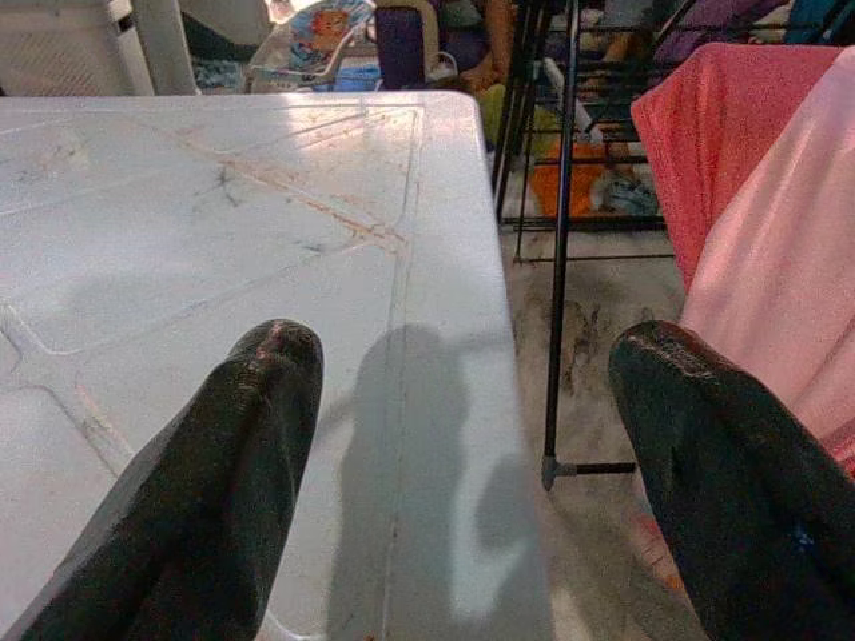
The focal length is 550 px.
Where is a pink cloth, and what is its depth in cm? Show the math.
Location: (714, 119)
Opposite edges: (645, 94), (756, 165)
Size in pixels = sqrt((756 - 645)^2 + (165 - 94)^2) = 132 px
Actual size: about 9.9 cm
Depth = focal length * actual size / size in pixels = 550 * 9.9 / 132 = 41.2 cm
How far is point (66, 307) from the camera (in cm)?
19.2
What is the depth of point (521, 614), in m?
0.104
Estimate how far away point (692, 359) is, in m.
0.081
